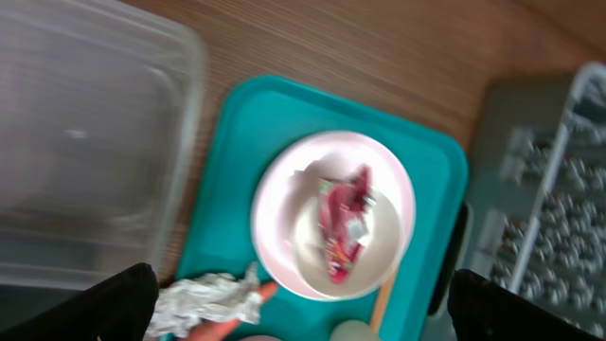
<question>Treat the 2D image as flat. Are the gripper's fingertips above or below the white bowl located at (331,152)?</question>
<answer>below</answer>
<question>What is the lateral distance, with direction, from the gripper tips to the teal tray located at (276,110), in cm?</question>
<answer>2.8 left</answer>
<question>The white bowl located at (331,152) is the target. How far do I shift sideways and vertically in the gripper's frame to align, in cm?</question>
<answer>3.0 right, 5.6 down</answer>
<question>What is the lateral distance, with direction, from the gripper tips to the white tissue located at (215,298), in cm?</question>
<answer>8.6 left</answer>
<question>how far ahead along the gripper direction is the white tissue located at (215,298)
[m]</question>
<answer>0.144</answer>
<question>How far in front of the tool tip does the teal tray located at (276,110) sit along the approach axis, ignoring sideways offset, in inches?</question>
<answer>9.7</answer>
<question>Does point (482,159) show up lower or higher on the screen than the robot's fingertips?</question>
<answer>higher</answer>
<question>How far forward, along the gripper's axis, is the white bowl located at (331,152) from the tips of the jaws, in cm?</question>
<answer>23.5</answer>
